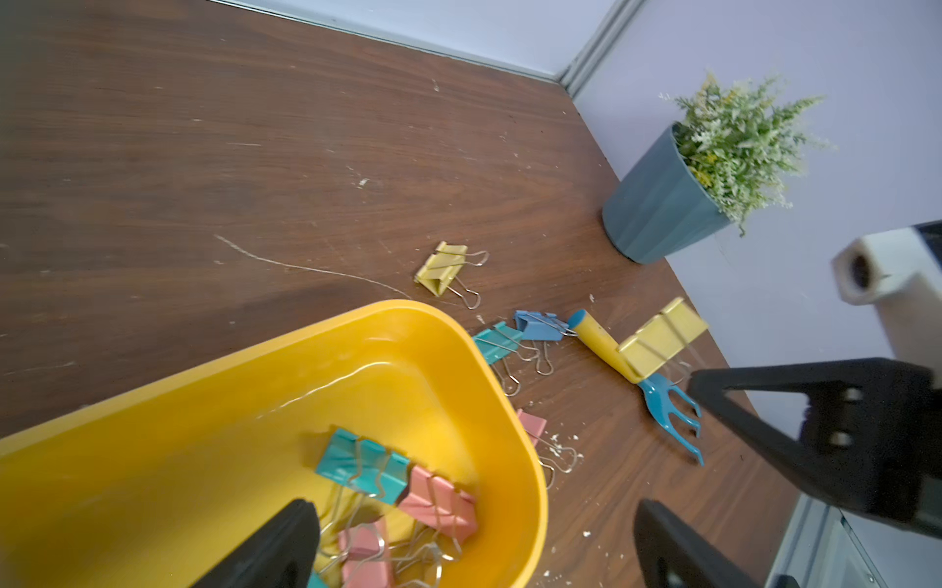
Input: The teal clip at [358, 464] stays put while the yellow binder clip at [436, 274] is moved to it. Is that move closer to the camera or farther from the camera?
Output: closer
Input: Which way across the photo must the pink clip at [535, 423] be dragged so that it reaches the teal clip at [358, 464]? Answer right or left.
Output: left
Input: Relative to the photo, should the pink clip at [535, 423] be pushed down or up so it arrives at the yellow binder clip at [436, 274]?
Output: up
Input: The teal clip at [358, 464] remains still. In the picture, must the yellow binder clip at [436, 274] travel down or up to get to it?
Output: down
